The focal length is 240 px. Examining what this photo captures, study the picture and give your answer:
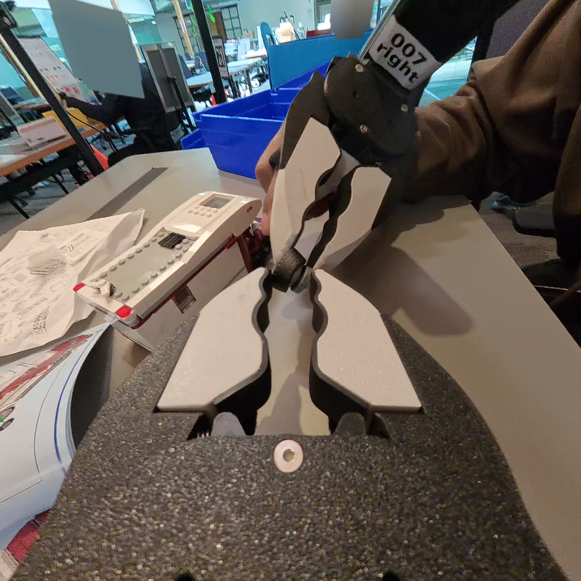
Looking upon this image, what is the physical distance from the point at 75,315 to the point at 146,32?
7.267 m

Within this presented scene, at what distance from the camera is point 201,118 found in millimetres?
443

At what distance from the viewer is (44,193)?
3121 mm

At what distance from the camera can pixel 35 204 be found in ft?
9.454

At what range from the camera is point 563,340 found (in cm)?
18.4

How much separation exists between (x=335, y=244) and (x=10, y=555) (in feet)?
0.820

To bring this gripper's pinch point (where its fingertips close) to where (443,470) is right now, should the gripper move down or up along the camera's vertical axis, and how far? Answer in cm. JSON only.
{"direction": "down", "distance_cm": 4.8}

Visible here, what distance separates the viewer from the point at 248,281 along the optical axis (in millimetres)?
113

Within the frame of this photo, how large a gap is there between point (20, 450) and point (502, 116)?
1.633 ft

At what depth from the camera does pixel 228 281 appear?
234 millimetres

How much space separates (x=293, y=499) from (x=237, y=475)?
0.037 ft

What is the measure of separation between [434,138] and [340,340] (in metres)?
0.316

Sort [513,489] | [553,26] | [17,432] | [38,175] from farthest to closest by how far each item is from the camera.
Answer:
[38,175]
[553,26]
[17,432]
[513,489]

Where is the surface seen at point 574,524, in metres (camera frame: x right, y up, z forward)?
(0.140, -0.116, 0.120)

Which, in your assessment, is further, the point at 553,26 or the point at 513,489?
the point at 553,26

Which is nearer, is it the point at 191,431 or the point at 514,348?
the point at 191,431

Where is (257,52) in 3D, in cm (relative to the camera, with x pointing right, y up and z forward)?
(-61.1, 447.3, 458.1)

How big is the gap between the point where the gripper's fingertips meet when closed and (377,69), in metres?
0.153

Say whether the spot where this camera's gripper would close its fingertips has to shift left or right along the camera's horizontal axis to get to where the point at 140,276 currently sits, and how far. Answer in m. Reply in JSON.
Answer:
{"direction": "left", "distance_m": 0.111}

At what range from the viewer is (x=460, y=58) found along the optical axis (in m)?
3.207

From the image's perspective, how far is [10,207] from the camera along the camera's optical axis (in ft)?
9.265

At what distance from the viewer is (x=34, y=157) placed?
1.378 meters

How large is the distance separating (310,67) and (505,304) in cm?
89.6

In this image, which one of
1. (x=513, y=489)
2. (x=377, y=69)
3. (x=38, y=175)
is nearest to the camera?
(x=513, y=489)

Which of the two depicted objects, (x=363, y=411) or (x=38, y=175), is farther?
(x=38, y=175)

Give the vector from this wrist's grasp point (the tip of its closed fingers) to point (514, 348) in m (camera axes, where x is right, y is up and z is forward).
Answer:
(0.169, -0.054, 0.040)

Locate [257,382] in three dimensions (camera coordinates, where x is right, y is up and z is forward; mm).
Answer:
(-10, -26, 70)
